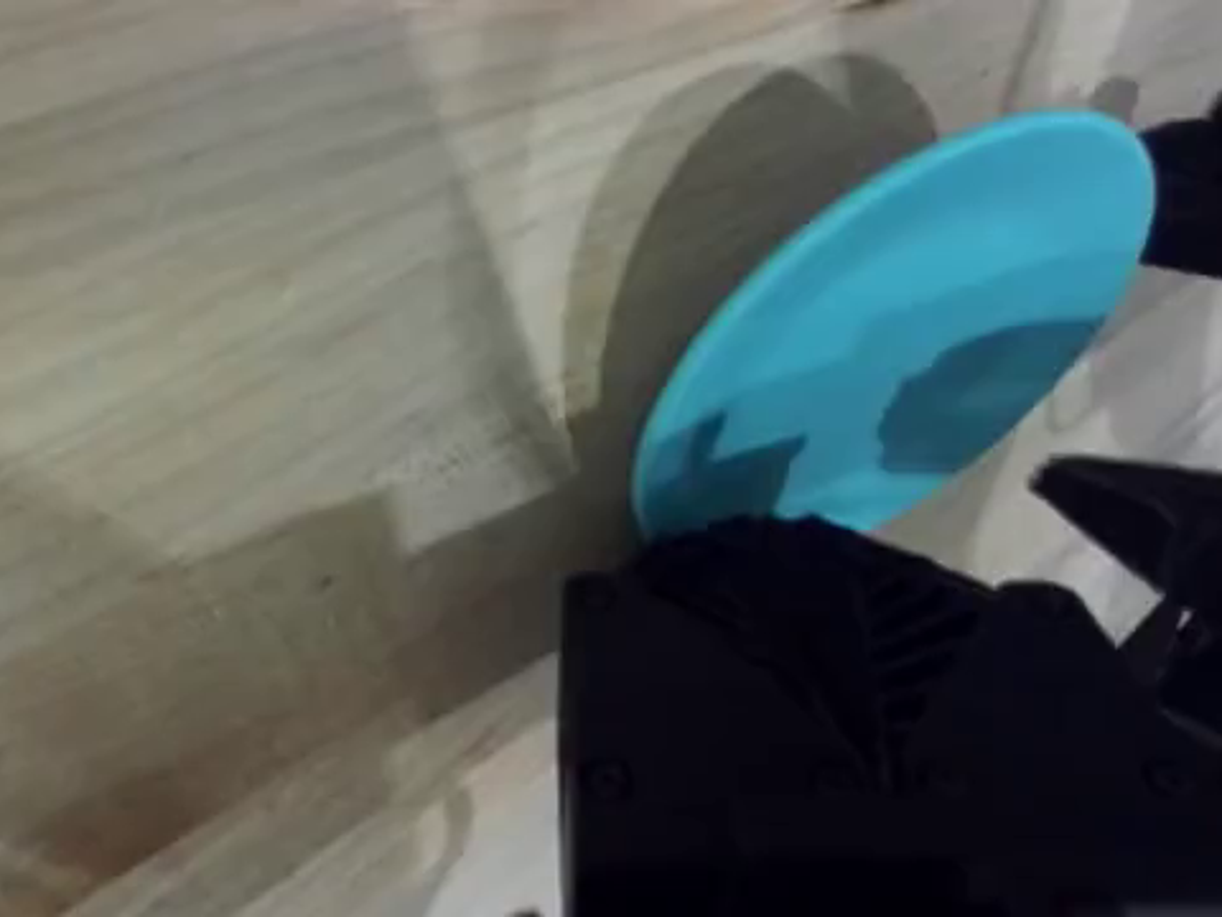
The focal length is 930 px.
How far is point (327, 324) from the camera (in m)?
0.13
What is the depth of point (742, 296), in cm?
14.9
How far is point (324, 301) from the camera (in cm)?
12.8
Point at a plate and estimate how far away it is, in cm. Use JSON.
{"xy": [902, 332], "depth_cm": 19.0}
